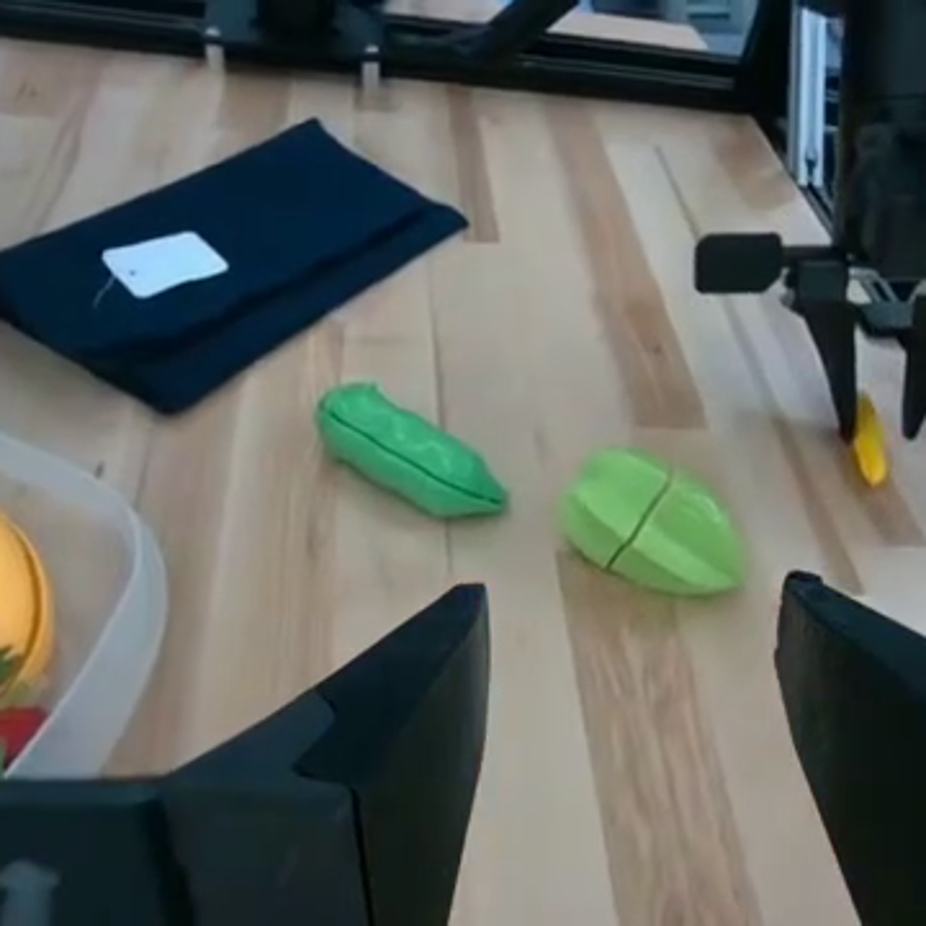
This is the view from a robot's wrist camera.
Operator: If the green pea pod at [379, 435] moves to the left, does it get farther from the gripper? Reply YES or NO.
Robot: YES.
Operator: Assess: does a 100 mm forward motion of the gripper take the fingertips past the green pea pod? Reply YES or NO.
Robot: NO.
